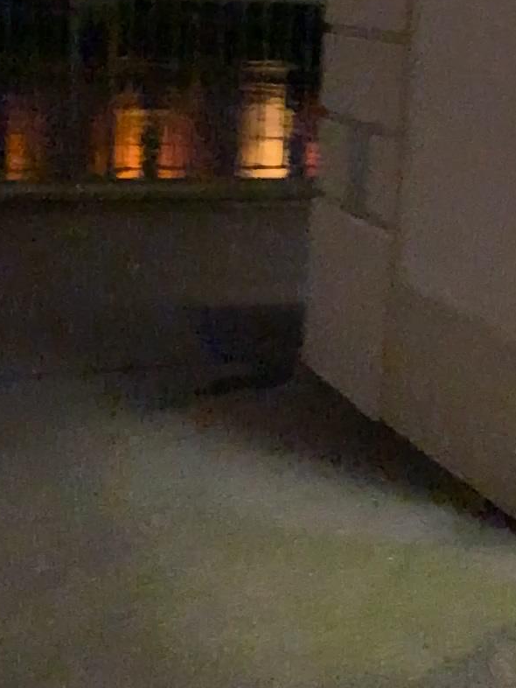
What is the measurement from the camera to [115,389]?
14.2 feet

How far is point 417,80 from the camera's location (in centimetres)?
382

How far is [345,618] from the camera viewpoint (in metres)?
2.92

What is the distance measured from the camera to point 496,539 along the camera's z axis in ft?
10.9

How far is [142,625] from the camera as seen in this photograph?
9.52 ft

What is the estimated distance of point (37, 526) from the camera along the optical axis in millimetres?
3358

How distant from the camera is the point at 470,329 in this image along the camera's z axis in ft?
11.7

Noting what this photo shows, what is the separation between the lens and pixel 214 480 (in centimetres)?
364

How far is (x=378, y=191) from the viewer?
3993 millimetres
